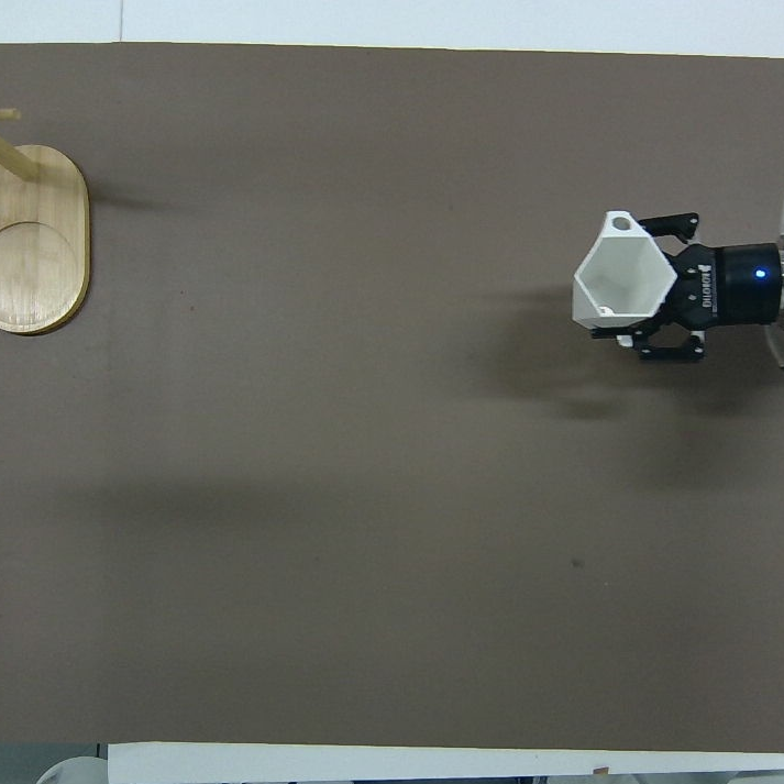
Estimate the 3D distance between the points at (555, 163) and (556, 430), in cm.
31.3
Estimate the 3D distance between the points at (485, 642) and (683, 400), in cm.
35.1
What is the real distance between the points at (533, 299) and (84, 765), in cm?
77.6
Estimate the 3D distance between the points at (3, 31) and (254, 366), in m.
0.505
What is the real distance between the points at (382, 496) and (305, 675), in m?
0.213
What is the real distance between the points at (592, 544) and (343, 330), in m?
0.371
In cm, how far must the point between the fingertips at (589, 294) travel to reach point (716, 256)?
12.1
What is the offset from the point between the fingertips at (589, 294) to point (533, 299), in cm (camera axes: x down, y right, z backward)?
-1.1, -4.0, -13.0
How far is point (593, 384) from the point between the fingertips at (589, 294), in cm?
14.8
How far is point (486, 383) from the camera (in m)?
0.852
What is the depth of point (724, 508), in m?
0.845
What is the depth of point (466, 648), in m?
0.833
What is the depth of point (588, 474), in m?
0.849
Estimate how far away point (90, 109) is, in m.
0.880
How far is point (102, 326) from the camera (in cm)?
85.2
